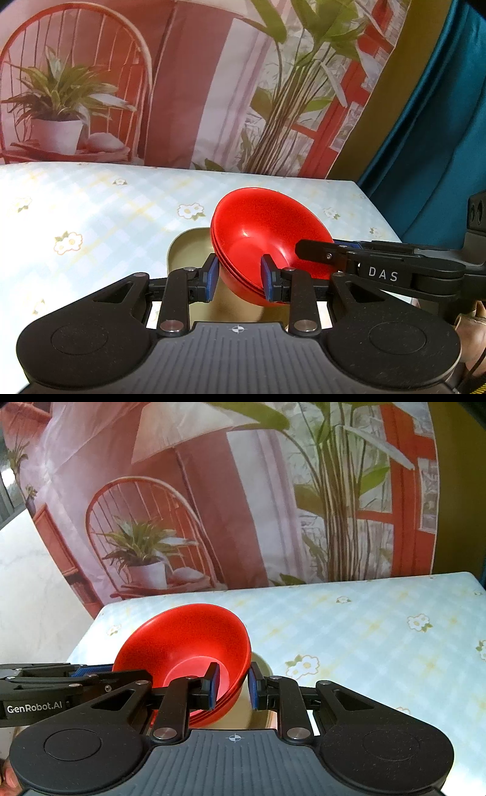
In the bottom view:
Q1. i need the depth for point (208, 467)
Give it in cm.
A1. 36.7 cm.

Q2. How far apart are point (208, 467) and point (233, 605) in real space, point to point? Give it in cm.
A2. 27.7 cm.

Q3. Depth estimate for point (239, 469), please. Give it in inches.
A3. 14.1 in.

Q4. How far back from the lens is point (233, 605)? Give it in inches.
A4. 17.2 in.

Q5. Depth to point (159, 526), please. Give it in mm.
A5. 494 mm.

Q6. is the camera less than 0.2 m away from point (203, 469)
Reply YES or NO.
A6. NO.

